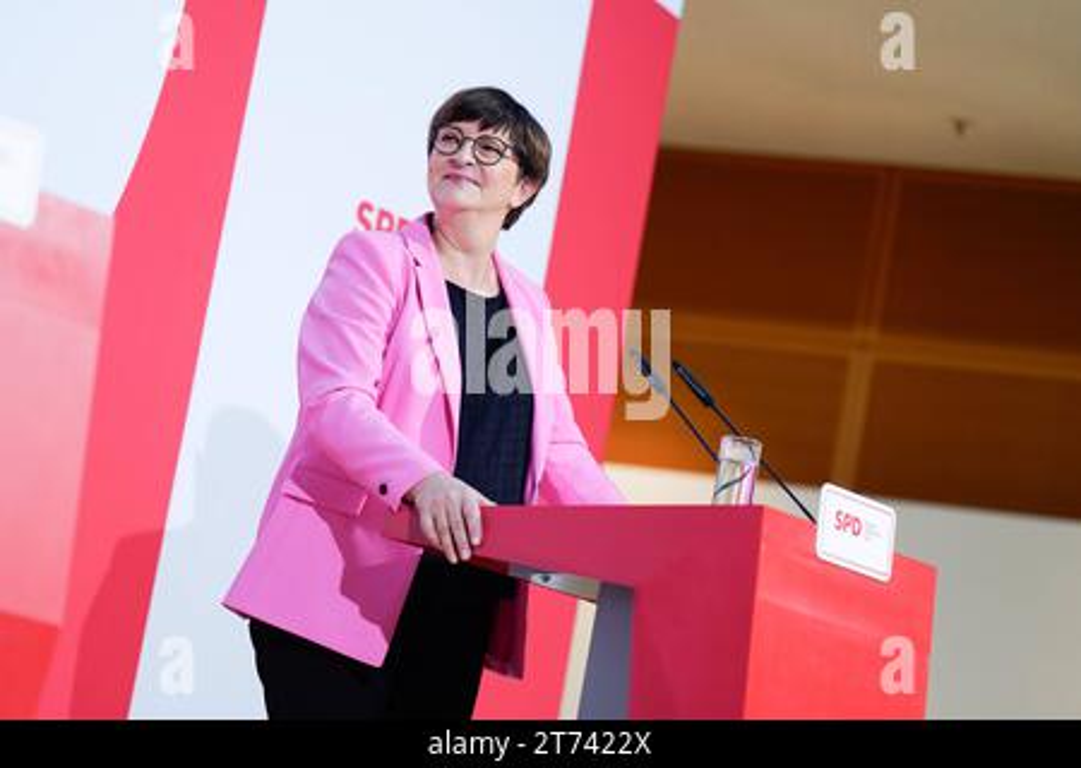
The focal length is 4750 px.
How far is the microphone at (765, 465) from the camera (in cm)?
726.8
